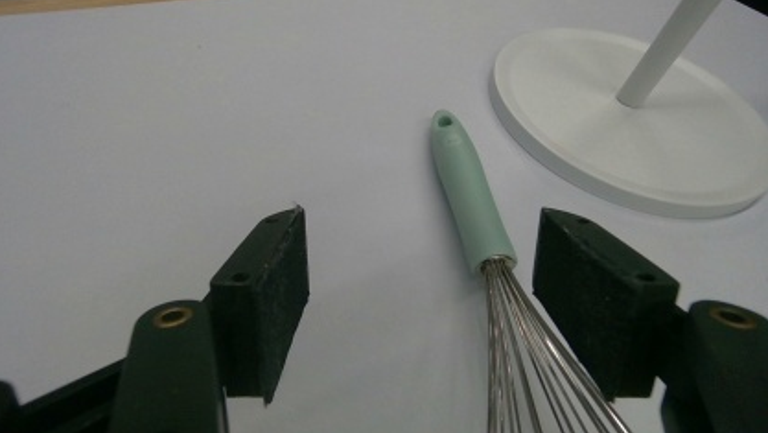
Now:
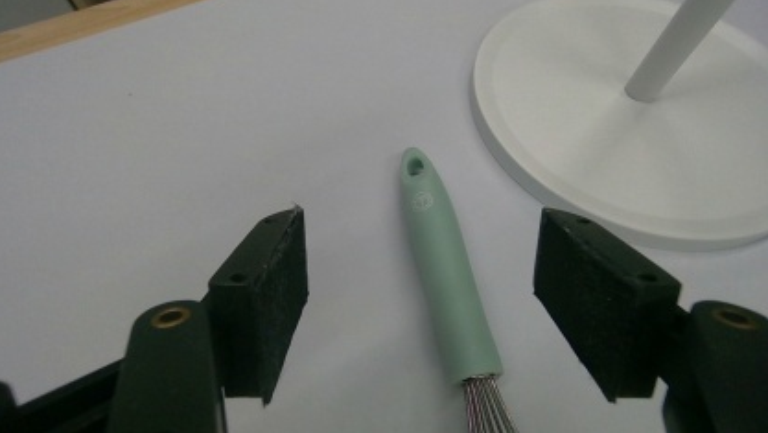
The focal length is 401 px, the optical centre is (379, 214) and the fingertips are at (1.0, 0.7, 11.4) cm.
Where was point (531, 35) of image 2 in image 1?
[541, 52]
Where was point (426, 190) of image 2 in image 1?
[456, 134]
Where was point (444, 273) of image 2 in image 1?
[470, 190]
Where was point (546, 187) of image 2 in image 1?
[554, 153]
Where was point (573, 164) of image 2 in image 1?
[577, 141]
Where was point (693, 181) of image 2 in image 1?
[672, 166]
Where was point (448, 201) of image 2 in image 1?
[472, 146]
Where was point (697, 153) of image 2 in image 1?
[674, 148]
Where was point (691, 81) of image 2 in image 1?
[669, 100]
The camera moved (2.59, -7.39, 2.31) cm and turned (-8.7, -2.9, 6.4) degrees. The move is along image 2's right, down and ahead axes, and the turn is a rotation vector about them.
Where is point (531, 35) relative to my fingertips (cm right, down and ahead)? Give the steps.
Match in image 1: (541, 52)
Lens distortion: small
With the camera's turn undone = (541, 52) rotated by (8.7, 2.9, -6.4) degrees = (555, -50)
Disparity in y = -50 − 35 = -85 px
Pixels from centre = -50 − 214 = -264 px
Depth = (focal length × move down − pixels from centre × move ahead) / disparity = (401 × (-7.39) − (-264) × 2.31) / (-85) = (-2963.39 − (-609.84)) / (-85) = -2353.55 / (-85) = 27.7 cm
Right of the camera = (x − centre x) × depth / focal length = (531 − 379) × 27.7 / 401 = 10.5 cm
Down from the camera = (y − centre y) × depth / focal length = (35 − 214) × 27.7 / 401 = -12.4 cm
Offset = (right, down, depth) − fingertips = (10.5, -12.4, 27.7) − (1.0, 0.7, 11.4) = (9.5, -13.1, 16.3) cm
Between the fingers? no
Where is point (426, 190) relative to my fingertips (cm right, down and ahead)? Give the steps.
Match in image 1: (456, 134)
Lens distortion: small
With the camera's turn undone = (456, 134) rotated by (8.7, 2.9, -6.4) degrees = (468, 57)
Disparity in y = 57 − 190 = -133 px
Pixels from centre = 57 − 214 = -157 px
Depth = (focal length × move down − pixels from centre × move ahead) / disparity = (401 × (-7.39) − (-157) × 2.31) / (-133) = (-2963.39 − (-362.67)) / (-133) = -2600.72 / (-133) = 19.6 cm
Right of the camera = (x − centre x) × depth / focal length = (426 − 379) × 19.6 / 401 = 2.3 cm
Down from the camera = (y − centre y) × depth / focal length = (190 − 214) × 19.6 / 401 = -1.2 cm
Offset = (right, down, depth) − fingertips = (2.3, -1.2, 19.6) − (1.0, 0.7, 11.4) = (1.3, -1.9, 8.2) cm
Between the fingers? no
